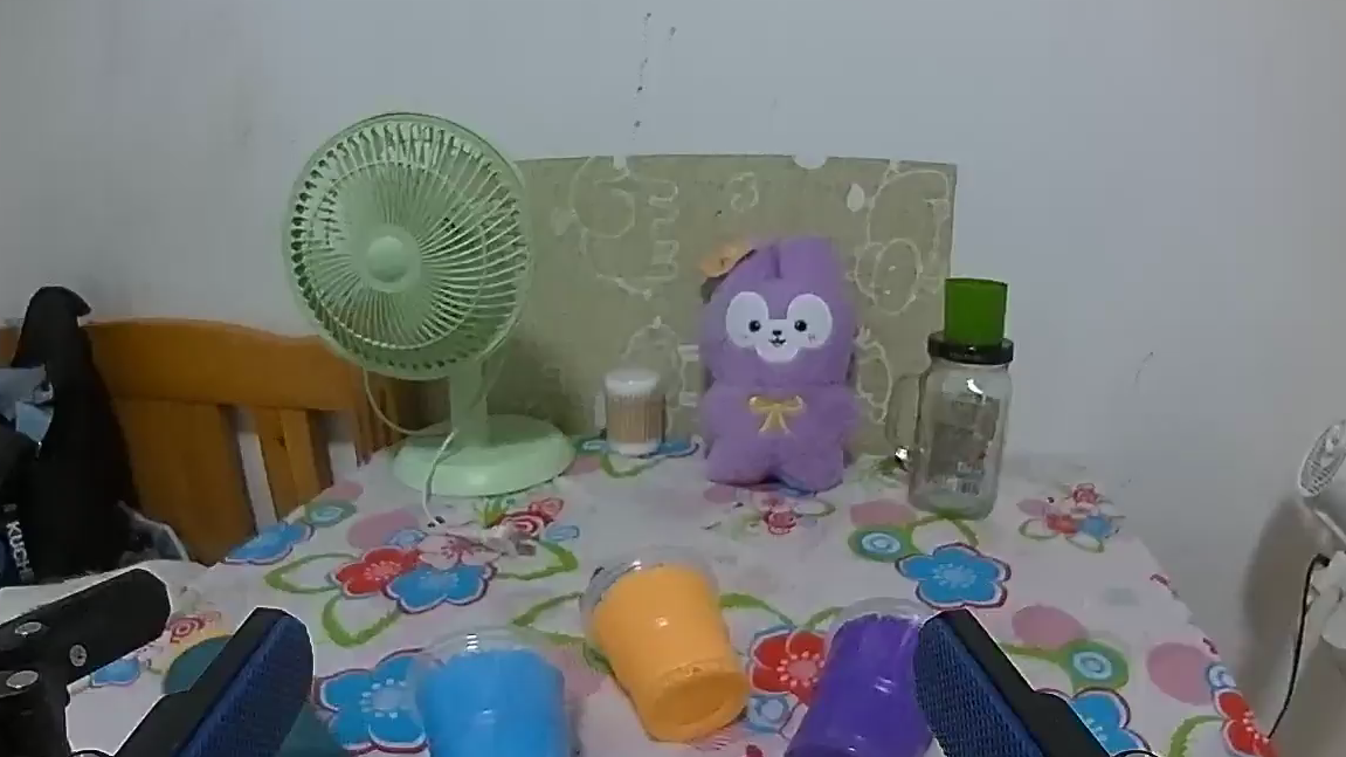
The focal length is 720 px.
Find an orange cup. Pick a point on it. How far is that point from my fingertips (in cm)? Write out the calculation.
Where the fingertips would meet: at (618, 607), depth: about 12.9 cm
Orange cup: at (654, 608), depth: about 33.9 cm
Forward = object depth - fingertip depth = 33.9 - 12.9 = 21.0 cm
Right of the fingertips: about 1.9 cm
Down from the fingertips: about 6.0 cm
Total distance = sqrt(forward^2 + right^2 + down^2) = sqrt(21.0^2 + 1.9^2 + 6.0^2) = 21.9 cm
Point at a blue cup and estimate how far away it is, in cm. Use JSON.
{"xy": [491, 699], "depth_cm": 27.4}
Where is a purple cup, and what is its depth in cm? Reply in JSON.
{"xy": [862, 735], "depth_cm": 25.4}
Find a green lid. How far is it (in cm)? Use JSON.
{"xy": [972, 302], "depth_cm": 49.5}
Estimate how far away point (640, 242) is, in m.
0.69
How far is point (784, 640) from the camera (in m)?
0.40
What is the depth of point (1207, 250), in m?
0.53
